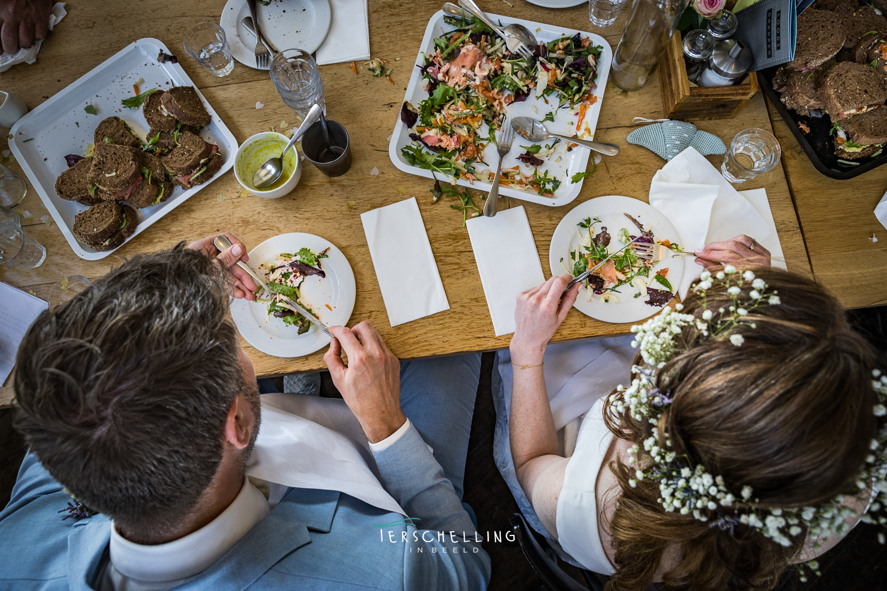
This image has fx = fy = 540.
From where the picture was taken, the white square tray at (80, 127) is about 921 mm away.
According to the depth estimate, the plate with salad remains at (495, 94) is 913 mm from the camera.
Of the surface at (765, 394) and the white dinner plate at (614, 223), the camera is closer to the surface at (765, 394).
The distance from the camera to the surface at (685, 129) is 889 mm.
